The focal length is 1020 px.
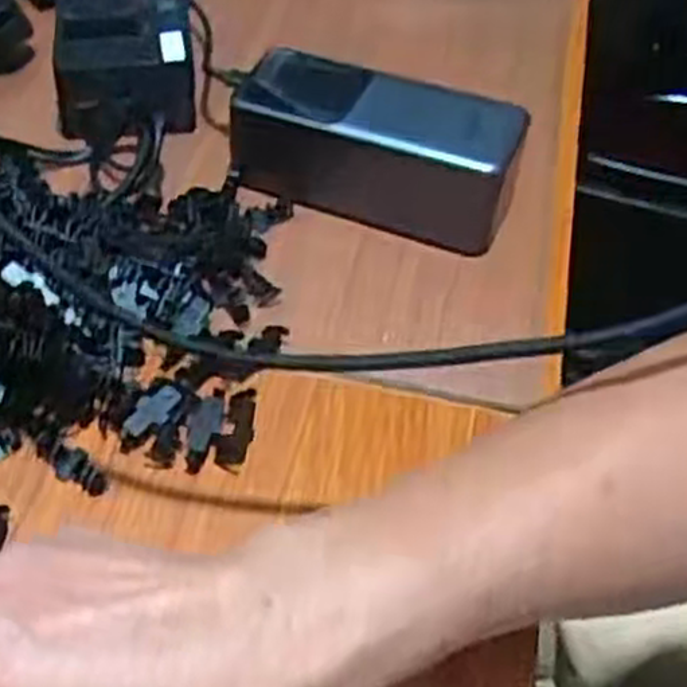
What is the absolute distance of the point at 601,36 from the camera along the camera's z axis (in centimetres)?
86.7

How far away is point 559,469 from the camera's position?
0.32m

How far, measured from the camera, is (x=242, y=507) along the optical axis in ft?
1.25

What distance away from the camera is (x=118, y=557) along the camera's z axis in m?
0.28

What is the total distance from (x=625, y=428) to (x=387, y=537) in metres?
0.08

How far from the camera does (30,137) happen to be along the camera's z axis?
567mm

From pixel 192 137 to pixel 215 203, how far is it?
0.251ft

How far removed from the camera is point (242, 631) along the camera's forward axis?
0.868 ft

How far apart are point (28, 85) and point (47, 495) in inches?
11.46

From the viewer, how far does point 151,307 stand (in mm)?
423

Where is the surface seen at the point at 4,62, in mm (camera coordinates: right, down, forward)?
(-195, -162, 556)

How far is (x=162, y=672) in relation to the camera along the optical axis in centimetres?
25.8

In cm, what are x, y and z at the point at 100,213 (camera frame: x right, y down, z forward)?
(-11.0, -5.9, 44.6)

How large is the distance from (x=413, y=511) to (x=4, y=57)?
15.43 inches

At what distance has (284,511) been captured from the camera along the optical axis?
0.38 m

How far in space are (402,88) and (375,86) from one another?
0.01 meters

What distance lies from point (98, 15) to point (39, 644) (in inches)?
13.93

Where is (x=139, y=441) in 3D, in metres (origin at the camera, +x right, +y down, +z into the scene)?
(-0.080, 0.038, 0.389)
